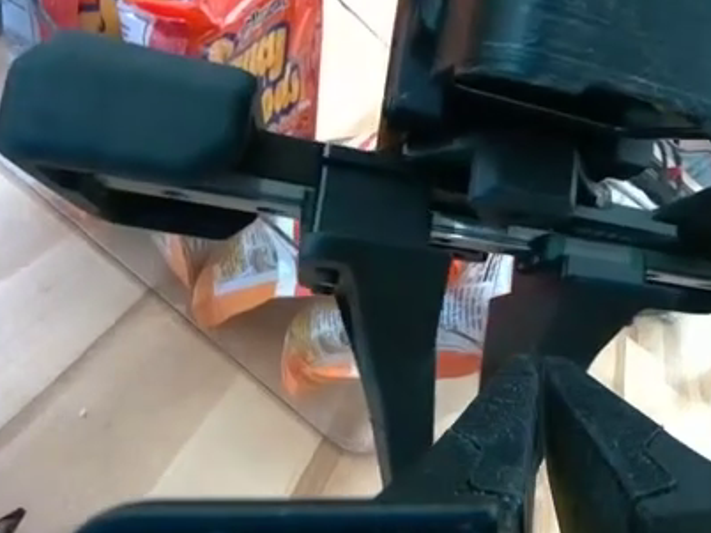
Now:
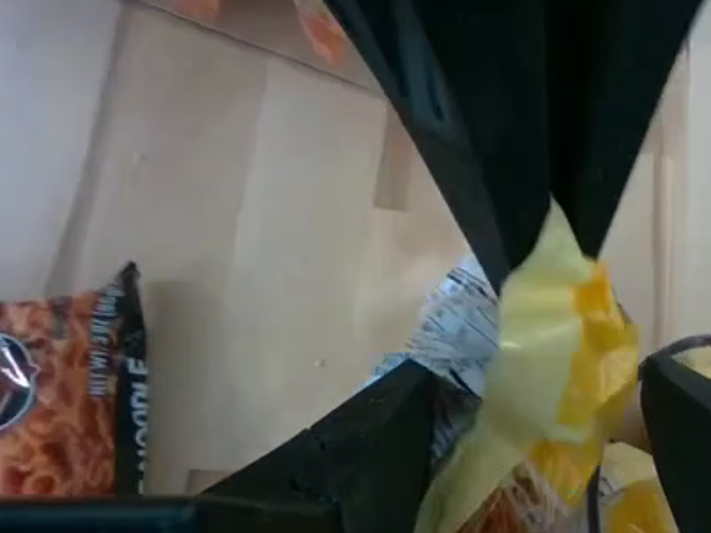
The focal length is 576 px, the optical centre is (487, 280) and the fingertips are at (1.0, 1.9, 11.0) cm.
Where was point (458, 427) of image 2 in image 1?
out of view
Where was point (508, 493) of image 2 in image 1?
out of view
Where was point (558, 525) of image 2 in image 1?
out of view
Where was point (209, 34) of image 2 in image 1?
[200, 338]
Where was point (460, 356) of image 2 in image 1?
out of view
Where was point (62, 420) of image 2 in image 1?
out of view
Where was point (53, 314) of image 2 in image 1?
out of view
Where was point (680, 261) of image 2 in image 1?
out of view
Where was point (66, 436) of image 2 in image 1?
out of view
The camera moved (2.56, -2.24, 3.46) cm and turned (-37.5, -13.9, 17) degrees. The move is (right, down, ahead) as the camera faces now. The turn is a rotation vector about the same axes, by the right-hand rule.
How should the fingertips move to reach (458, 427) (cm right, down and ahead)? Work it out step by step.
Match in image 1: out of view, so can't triangulate
Depth ≈ 9.5 cm
Right of the camera = (x - centre x) × depth / focal length = (458 - 487) × 9.5 / 576 = -0.5 cm
Down from the camera = (y - centre y) × depth / focal length = (427 - 280) × 9.5 / 576 = 2.4 cm
Offset = (right, down, depth) - fingertips = (-0.5, 2.4, 9.5) - (1.0, 1.9, 11.0) = (-1.5, 0.5, -1.5) cm
Would the fingertips close on that exact spot? yes
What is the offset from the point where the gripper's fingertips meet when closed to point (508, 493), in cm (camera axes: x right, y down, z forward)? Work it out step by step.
Match in image 1: out of view, so can't triangulate
Depth ≈ 9.1 cm
Right of the camera = (x - centre x) × depth / focal length = (508 - 487) × 9.1 / 576 = 0.3 cm
Down from the camera = (y - centre y) × depth / focal length = (493 - 280) × 9.1 / 576 = 3.4 cm
Offset = (right, down, depth) - fingertips = (0.3, 3.4, 9.1) - (1.0, 1.9, 11.0) = (-0.7, 1.5, -1.9) cm
Would the fingertips close on that exact spot? yes
